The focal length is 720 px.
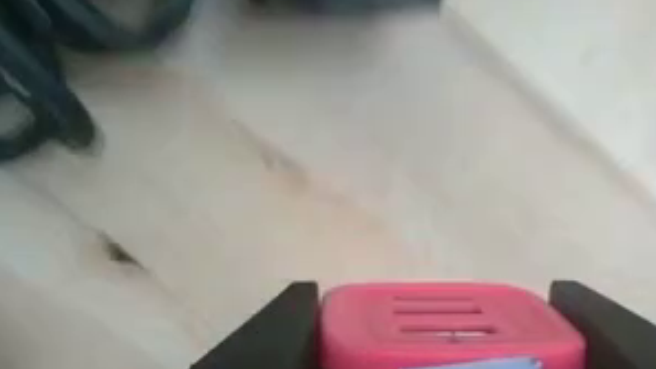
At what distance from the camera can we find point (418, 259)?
151mm

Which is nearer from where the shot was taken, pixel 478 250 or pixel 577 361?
pixel 577 361

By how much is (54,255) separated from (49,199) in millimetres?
10

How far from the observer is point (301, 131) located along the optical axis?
14.1 cm

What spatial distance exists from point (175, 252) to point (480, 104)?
6.8 centimetres

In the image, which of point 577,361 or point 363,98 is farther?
point 363,98

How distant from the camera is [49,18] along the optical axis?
10.9 centimetres

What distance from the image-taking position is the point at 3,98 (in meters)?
0.113

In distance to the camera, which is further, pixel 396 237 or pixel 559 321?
pixel 396 237

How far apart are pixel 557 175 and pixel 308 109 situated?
5.8 centimetres

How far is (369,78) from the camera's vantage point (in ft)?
0.469

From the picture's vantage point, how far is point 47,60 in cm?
10.8

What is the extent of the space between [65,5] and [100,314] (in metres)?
0.059

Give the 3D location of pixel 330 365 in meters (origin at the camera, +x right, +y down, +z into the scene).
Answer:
(0.000, 0.021, 0.082)

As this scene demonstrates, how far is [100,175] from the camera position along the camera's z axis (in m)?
0.134

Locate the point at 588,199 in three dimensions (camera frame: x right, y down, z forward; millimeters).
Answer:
(59, 3, 158)

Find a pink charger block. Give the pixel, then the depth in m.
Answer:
(436,363), 0.077 m

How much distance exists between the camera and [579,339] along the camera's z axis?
0.084m
